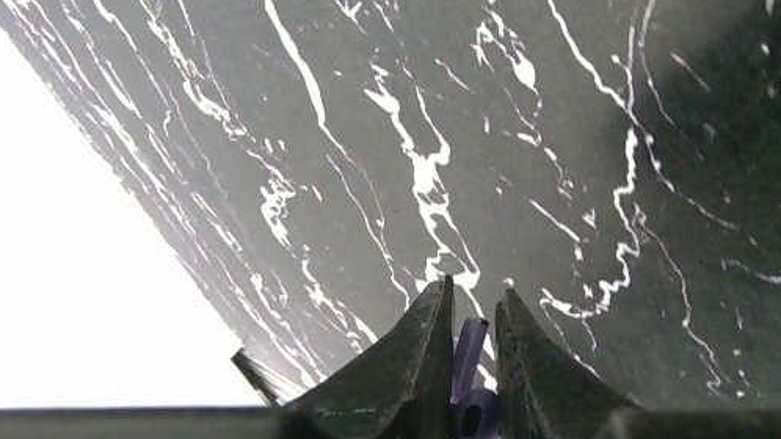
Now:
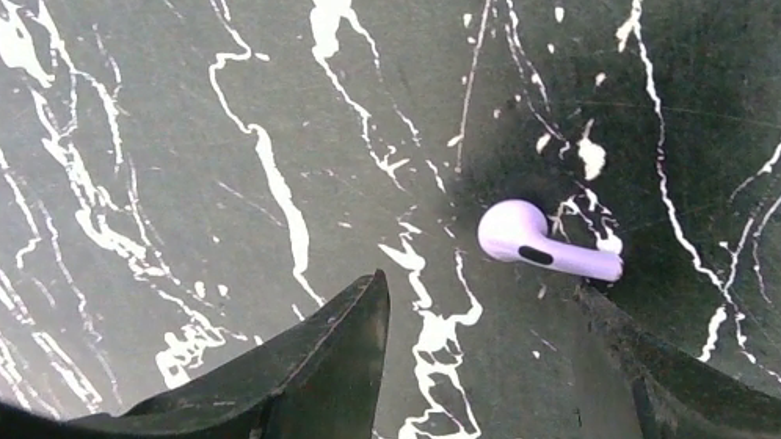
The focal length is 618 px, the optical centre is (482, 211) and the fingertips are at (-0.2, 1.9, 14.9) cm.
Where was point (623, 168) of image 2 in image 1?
out of view
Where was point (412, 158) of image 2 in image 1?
[363, 1]
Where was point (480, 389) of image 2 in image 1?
[469, 228]
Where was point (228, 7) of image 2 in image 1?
out of view
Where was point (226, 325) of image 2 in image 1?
[292, 177]
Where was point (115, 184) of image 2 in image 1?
[196, 55]
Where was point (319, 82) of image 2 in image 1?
out of view
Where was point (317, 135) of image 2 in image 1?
out of view
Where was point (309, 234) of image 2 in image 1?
[318, 85]
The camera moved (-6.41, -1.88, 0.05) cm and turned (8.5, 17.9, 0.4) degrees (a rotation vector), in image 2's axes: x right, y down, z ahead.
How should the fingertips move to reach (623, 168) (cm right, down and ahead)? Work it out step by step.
Same point in image 1: out of view, so can't triangulate
Depth ≈ 13.0 cm
Right of the camera = (x − centre x) × depth / focal length = (623 − 482) × 13.0 / 618 = 3.0 cm
Down from the camera = (y − centre y) × depth / focal length = (168 − 211) × 13.0 / 618 = -0.9 cm
From the fingertips = (right, down, depth) − fingertips = (3.0, -0.9, 13.0) − (-0.2, 1.9, 14.9) = (3.2, -2.8, -1.9) cm
Between the fingers? no
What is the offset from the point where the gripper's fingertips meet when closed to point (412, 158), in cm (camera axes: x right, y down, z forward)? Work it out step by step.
Same point in image 1: (363, 1)
Lens distortion: small
With the camera's turn undone = (363, 1) rotated by (-8.5, -17.9, -0.4) degrees = (151, 83)
Parallax in x = 151 − 412 = -261 px
Pixels from centre = 151 − 482 = -331 px
Depth = (focal length × move right − pixels from centre × move ahead) / parallax = (618 × (-6.41) − (-331) × 0.05) / (-261) = (-3961.38 − (-16.55)) / (-261) = -3944.83 / (-261) = 15.1 cm
Right of the camera = (x − centre x) × depth / focal length = (412 − 482) × 15.1 / 618 = -1.7 cm
Down from the camera = (y − centre y) × depth / focal length = (158 − 211) × 15.1 / 618 = -1.3 cm
From the fingertips = (right, down, depth) − fingertips = (-1.7, -1.3, 15.1) − (-0.2, 1.9, 14.9) = (-1.5, -3.2, 0.2) cm
Between the fingers? no
